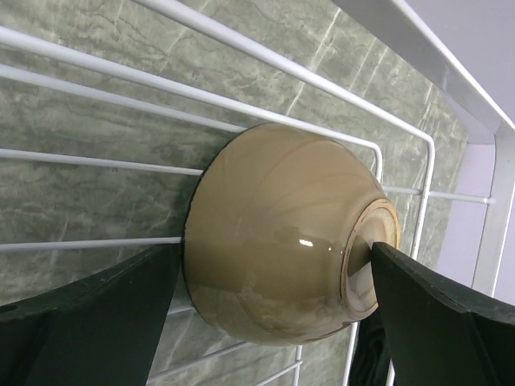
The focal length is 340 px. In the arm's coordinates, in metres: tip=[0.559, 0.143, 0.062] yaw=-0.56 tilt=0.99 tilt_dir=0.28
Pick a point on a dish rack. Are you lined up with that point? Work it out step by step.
Dish rack: at (391, 19)
Where the gripper would land, going straight down: (272, 248)
Error right in the picture ~ -0.032 m (measured in the arm's xy plane; from this camera angle, the point appears right of the landing spot)
Error up in the picture ~ 0.071 m
Picture right, in the arm's axes = (cos(yaw), sin(yaw)) = (cos(-0.56), sin(-0.56)) = (0.847, -0.531)
Picture up, in the arm's axes = (-sin(yaw), cos(yaw)) = (0.531, 0.847)
Move = error right * picture right + error up * picture up = -0.032 * (0.847, -0.531) + 0.071 * (0.531, 0.847) = (0.011, 0.077) m
New position = tip + move = (0.559, 0.143) + (0.011, 0.077) = (0.570, 0.220) m
Length of the move = sqrt(0.011**2 + 0.077**2) = 0.078 m
Lined up (within 0.02 m)? 0.078 >= 0.02, so no
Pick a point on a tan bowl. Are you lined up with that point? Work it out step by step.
Tan bowl: at (287, 208)
Where the gripper would land, going straight down: (272, 248)
Error right in the picture ~ -0.007 m (measured in the arm's xy plane; from this camera angle, the point appears right of the landing spot)
Error up in the picture ~ 0.022 m
Picture right, in the arm's axes = (cos(yaw), sin(yaw)) = (cos(-0.56), sin(-0.56)) = (0.847, -0.531)
Picture up, in the arm's axes = (-sin(yaw), cos(yaw)) = (0.531, 0.847)
Move = error right * picture right + error up * picture up = -0.007 * (0.847, -0.531) + 0.022 * (0.531, 0.847) = (0.006, 0.022) m
New position = tip + move = (0.559, 0.143) + (0.006, 0.022) = (0.565, 0.165) m
Length of the move = sqrt(0.006**2 + 0.022**2) = 0.023 m
Lined up (within 0.02 m)? 0.023 >= 0.02, so no
